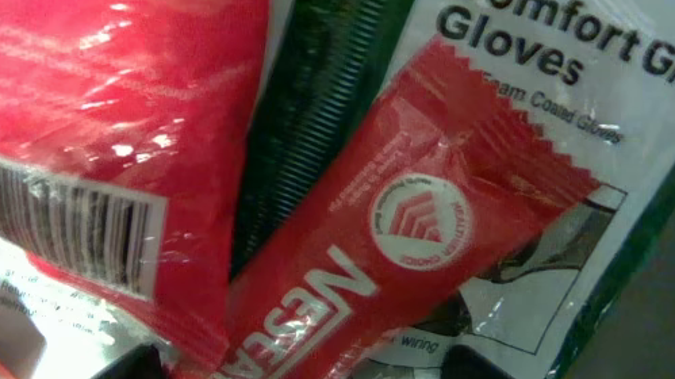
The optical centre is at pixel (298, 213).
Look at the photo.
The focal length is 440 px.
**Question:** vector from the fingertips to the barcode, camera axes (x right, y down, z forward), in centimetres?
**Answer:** -3.0, -3.2, -3.1

